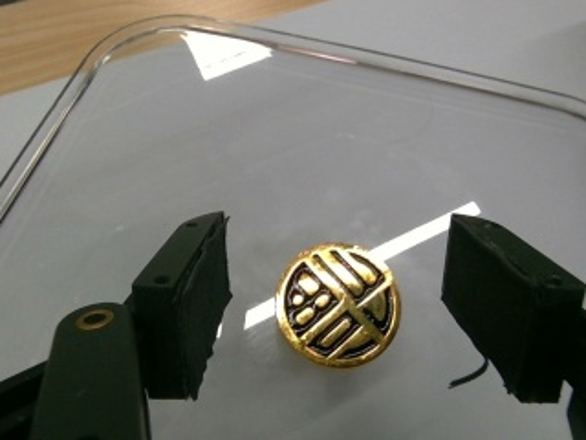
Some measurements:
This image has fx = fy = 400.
The offset in depth of the point at (215, 46) relative to the point at (585, 261) is 4 centimeters.
Straight-line distance, the point at (427, 123) to the point at (585, 261): 8 centimeters.
In camera coordinates, the point at (8, 206) has a depth of 15 centimeters.
In camera coordinates, the point at (233, 230) has a depth of 15 centimeters.
